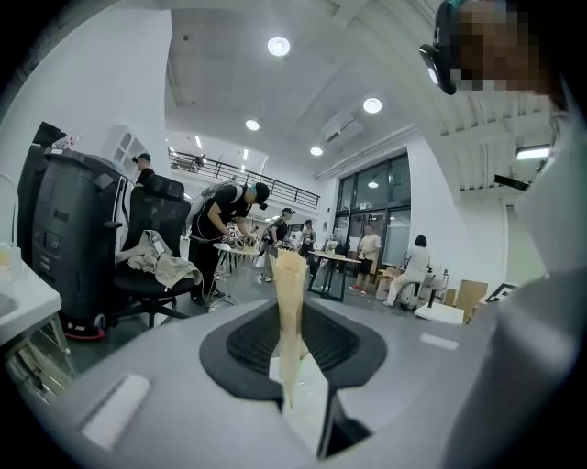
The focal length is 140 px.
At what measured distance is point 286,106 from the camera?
4015 mm

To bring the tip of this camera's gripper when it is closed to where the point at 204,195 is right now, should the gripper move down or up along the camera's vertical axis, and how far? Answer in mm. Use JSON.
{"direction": "up", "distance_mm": 449}

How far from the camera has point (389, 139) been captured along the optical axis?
3479 millimetres

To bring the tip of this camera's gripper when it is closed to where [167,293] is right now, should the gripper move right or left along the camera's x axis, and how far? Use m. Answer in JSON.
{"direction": "left", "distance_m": 0.695}

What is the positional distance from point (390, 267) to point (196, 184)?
7.08 m

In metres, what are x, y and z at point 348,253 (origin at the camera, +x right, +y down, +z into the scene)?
(2.316, 0.826, 5.259)

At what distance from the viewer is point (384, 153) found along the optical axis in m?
3.86

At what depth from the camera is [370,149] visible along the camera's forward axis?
13.967ft

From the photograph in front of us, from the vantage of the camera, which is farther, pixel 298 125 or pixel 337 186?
pixel 337 186

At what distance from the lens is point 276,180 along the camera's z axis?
6.31 m

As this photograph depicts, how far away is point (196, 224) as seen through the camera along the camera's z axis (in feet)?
4.03

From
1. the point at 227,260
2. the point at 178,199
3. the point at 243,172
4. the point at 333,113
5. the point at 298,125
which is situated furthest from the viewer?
the point at 243,172

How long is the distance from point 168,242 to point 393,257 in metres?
4.81

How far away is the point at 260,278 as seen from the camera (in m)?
2.72

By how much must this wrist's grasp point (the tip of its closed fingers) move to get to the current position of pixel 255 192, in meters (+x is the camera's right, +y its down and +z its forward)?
(-0.353, -0.452, 1.217)

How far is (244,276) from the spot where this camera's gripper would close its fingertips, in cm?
274.0

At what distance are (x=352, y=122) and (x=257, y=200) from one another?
4.98 meters

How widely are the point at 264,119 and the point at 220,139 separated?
217.6cm

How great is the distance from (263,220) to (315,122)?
465.5 centimetres

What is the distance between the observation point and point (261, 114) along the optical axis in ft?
14.33

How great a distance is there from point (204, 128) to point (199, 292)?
6736 mm

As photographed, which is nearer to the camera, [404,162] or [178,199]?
[178,199]

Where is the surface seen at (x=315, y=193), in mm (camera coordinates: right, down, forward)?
(1299, -2038, 6997)

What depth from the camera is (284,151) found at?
20.310 ft

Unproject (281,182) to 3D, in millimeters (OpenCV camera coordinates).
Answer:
(-427, -2382, 6349)

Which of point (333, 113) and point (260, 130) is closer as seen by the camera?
point (333, 113)

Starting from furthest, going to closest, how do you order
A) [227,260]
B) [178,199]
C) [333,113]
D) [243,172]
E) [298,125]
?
[243,172] > [298,125] > [333,113] > [227,260] > [178,199]
